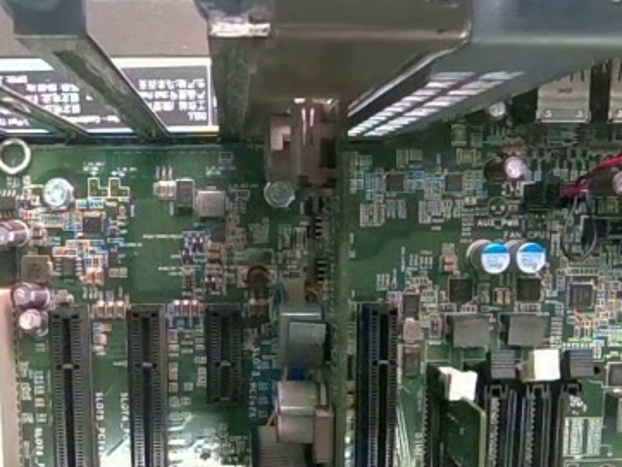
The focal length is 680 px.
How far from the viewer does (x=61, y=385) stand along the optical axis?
174mm

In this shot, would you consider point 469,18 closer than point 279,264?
Yes

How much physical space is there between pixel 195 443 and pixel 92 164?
80 millimetres

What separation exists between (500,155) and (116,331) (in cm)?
11.3

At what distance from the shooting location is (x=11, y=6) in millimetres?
70

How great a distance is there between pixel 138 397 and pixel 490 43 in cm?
13.6

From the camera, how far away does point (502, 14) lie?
0.243 ft

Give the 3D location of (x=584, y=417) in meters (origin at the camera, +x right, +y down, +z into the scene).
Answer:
(0.076, 0.052, 0.194)

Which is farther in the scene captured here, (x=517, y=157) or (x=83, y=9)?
(x=517, y=157)

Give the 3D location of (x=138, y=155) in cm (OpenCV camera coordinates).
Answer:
(-4.5, -2.0, 17.7)

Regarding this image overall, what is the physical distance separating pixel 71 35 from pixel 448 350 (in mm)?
142

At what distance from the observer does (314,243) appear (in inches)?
7.12

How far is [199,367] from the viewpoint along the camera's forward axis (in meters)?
0.180

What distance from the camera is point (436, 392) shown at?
182mm

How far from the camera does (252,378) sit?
0.182 m

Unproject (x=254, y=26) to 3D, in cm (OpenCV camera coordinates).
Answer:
(-0.6, -2.2, 7.4)

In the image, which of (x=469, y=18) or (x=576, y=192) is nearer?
(x=469, y=18)

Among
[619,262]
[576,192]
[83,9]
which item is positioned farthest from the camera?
[619,262]

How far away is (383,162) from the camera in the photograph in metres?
0.185

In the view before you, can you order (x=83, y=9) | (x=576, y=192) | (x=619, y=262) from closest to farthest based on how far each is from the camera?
(x=83, y=9), (x=576, y=192), (x=619, y=262)

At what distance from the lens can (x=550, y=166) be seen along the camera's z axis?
190mm

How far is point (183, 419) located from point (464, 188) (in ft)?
0.322

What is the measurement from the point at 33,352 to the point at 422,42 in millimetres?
140
